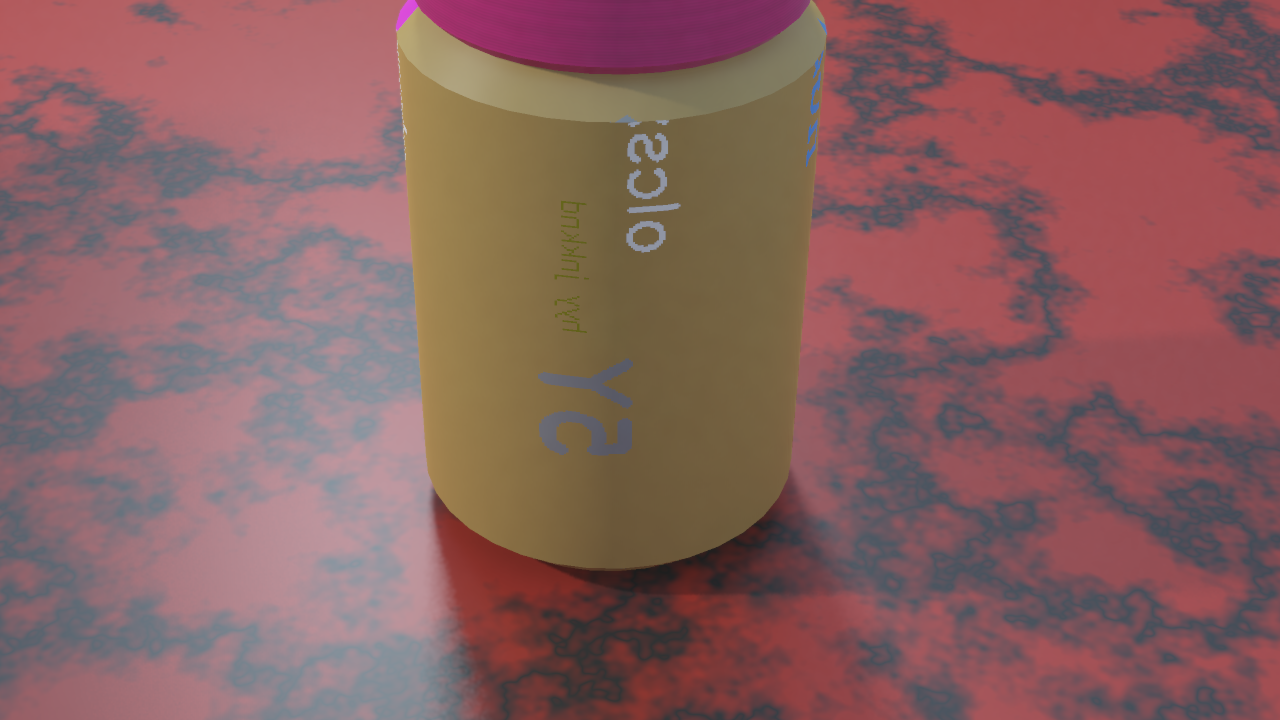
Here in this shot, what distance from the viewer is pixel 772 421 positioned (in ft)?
0.95

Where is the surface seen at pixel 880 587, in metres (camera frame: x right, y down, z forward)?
(0.040, 0.038, 0.294)

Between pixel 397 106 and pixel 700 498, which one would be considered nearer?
pixel 700 498

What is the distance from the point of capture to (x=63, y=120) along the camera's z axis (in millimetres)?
425

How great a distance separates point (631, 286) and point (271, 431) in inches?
3.94

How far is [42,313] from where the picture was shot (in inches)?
14.07

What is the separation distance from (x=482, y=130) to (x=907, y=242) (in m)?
0.16

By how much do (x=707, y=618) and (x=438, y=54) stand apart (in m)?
0.10

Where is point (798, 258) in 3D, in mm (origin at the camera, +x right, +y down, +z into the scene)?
(25, -16, 276)

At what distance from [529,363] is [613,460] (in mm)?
21

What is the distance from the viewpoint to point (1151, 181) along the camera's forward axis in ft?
1.34

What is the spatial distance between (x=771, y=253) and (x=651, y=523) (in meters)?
0.05

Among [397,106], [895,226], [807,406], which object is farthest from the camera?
[397,106]

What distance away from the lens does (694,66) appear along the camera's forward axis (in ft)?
0.80

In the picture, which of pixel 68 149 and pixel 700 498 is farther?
pixel 68 149

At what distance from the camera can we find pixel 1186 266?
14.92 inches

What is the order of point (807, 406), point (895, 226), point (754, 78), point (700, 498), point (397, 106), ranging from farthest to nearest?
point (397, 106) → point (895, 226) → point (807, 406) → point (700, 498) → point (754, 78)

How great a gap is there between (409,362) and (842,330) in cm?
8.8

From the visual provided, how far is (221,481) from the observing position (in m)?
0.31

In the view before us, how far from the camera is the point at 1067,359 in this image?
35.0 cm

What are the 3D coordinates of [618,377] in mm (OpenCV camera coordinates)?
(-3, 3, 266)

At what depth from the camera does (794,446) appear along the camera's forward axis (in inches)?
12.81

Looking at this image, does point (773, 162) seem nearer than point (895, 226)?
Yes
